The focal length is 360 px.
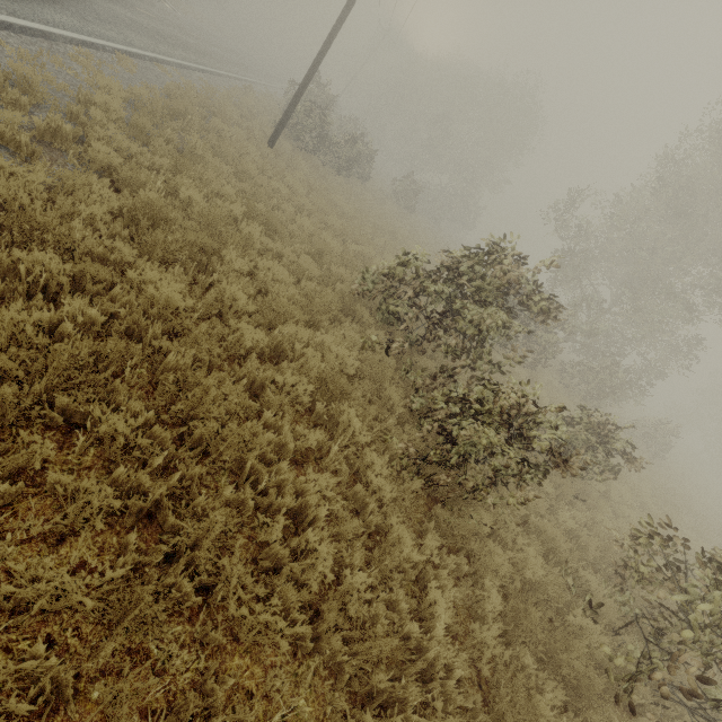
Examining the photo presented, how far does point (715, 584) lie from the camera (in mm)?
4457

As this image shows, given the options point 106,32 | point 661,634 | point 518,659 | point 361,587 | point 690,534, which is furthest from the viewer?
point 690,534

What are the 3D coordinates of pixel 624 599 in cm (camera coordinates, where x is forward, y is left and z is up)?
(621, -453, -410)

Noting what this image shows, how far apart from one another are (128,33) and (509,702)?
68.1 feet

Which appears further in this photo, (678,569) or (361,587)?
(678,569)

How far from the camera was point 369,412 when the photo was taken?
208 inches

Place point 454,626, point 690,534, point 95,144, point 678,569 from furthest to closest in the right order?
point 690,534
point 95,144
point 678,569
point 454,626

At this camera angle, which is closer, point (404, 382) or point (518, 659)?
point (518, 659)

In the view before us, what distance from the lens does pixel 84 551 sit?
2637 mm

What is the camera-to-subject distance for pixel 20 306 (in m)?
3.26

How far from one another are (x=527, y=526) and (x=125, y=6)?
25325 millimetres

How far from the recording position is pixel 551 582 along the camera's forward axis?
5.37m

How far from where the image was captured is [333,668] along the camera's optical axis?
3.19 metres

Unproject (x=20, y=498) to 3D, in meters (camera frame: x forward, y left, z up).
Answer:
(2.70, 2.54, -1.02)

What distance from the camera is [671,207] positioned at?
16.5 m

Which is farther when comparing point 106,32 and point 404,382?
point 106,32

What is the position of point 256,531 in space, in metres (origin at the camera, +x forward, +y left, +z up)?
(3.58, 1.04, -1.70)

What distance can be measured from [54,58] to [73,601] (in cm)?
1102

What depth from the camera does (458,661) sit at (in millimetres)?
3658

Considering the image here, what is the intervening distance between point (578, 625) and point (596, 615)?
0.94 m

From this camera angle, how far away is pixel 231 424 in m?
3.92

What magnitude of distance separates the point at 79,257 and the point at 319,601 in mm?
4839

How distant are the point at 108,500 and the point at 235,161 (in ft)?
33.3
